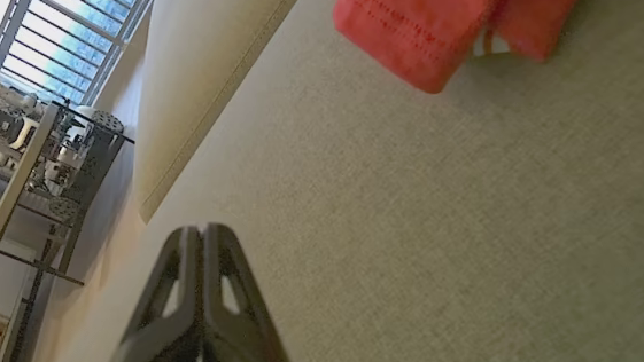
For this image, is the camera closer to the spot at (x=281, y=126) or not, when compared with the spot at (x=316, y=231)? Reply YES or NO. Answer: NO.
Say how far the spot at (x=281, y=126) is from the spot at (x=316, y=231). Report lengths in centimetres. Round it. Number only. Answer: 9
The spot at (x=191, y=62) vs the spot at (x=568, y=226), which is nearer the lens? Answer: spot at (x=568, y=226)
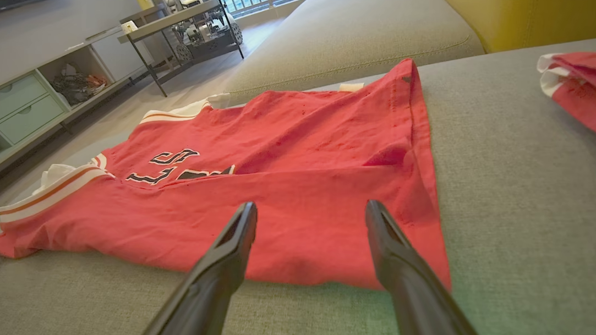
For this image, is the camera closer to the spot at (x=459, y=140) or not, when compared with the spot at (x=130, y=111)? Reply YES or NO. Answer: YES.
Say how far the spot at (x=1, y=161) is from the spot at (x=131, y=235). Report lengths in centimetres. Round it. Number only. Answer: 212
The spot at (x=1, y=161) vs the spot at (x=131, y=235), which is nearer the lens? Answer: spot at (x=131, y=235)
